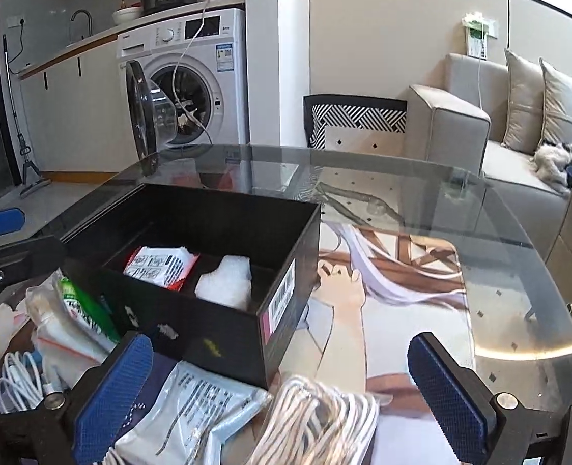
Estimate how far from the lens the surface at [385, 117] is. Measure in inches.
58.6 in.

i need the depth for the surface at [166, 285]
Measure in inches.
9.3 in.

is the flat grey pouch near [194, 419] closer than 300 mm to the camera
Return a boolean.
True

